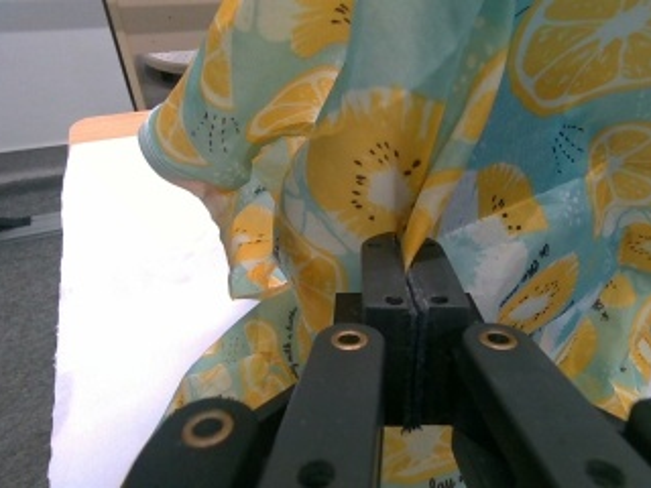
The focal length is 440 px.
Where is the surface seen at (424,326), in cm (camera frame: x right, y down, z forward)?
(1.8, 1.5, 7.8)

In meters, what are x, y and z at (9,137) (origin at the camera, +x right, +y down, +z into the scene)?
(-0.936, -0.317, 1.350)

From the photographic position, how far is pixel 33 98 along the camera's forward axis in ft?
4.289

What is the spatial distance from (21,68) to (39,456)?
1.019 metres

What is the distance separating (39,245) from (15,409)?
483 mm

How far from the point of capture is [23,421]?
0.862 meters

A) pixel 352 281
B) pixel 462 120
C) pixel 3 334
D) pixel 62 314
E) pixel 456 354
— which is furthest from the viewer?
pixel 3 334

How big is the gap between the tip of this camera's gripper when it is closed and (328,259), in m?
0.020

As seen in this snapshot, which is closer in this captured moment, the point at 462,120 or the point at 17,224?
the point at 462,120

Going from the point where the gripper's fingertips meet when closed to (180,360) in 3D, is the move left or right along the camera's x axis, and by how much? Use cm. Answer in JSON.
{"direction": "left", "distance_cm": 10.5}

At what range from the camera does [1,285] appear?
110.2 cm

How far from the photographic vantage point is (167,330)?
289mm

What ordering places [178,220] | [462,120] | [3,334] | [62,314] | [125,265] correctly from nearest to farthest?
[462,120] < [62,314] < [125,265] < [178,220] < [3,334]

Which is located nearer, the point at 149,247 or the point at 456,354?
the point at 456,354

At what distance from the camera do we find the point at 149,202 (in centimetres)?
38.5

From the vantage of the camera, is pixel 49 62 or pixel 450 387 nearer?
pixel 450 387

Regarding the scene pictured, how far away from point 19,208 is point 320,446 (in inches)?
60.72

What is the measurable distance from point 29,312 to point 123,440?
3.268 ft

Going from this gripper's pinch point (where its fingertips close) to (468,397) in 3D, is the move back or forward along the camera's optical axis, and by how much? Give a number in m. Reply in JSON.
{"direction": "back", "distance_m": 0.040}

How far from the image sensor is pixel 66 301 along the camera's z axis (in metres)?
0.303

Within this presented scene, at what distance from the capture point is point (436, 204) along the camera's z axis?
94 millimetres

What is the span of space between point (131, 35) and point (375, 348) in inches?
59.87

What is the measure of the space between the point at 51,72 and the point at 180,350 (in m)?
1.331

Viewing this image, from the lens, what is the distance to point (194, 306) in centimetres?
30.4

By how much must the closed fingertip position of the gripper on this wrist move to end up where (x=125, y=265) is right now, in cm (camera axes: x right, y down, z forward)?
(-16.3, 0.9, 21.8)

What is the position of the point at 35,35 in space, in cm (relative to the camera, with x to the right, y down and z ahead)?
(-77.2, -55.8, 121.2)

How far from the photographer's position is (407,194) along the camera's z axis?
0.325 feet
